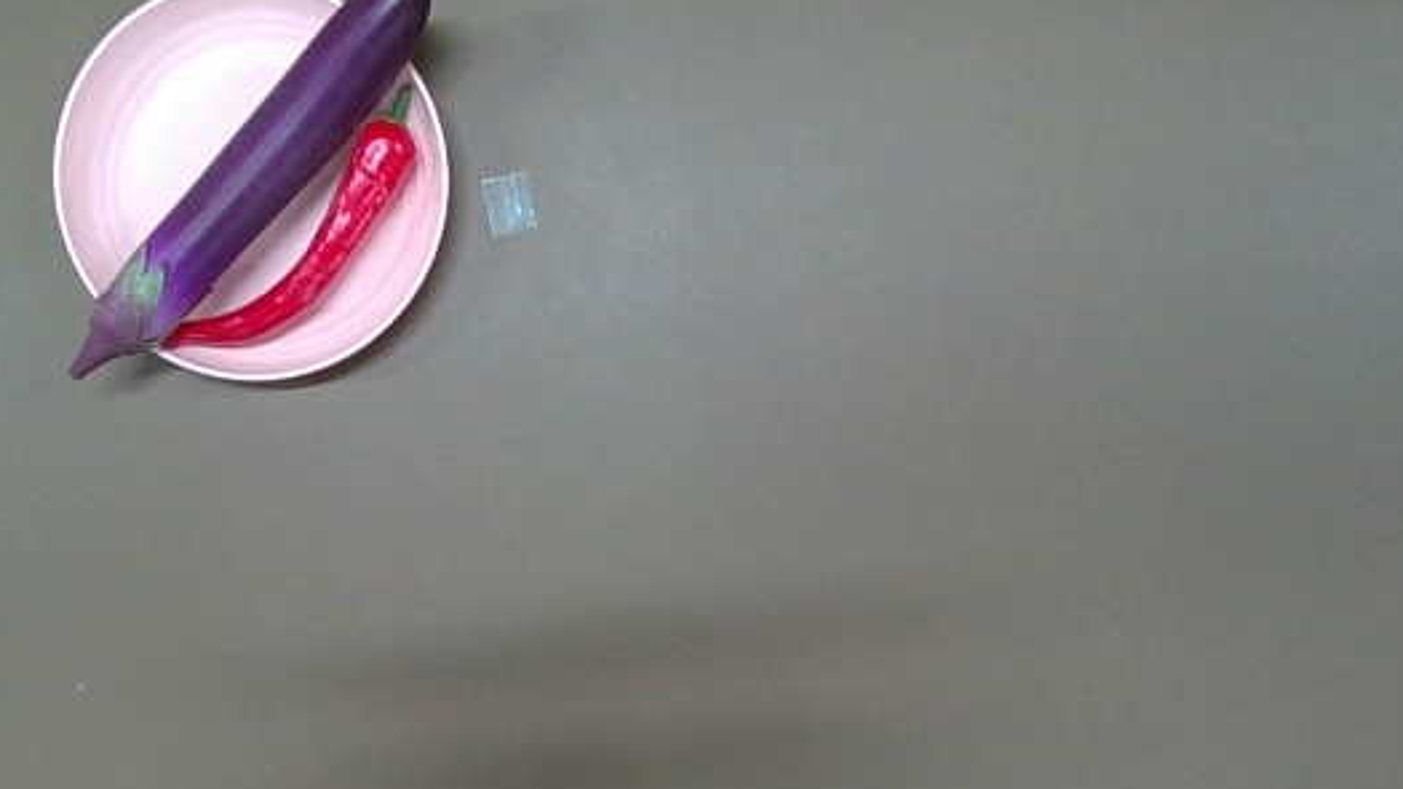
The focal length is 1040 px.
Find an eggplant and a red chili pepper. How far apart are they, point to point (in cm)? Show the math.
Eggplant: pixel (356, 57), depth ≈ 48.2 cm
Red chili pepper: pixel (386, 151), depth ≈ 51.2 cm
Difference across the image ≈ 3.5 cm
Depth difference = 51.2 − 48.2 = 3.0 cm
Straight-line distance = √(difference across the image² + depth difference²) = √(3.5² + 3.0²) = 4.6 cm
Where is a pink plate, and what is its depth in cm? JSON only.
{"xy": [177, 73], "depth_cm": 52.6}
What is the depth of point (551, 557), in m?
0.554
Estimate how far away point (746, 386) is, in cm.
54.5
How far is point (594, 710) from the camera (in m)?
0.561
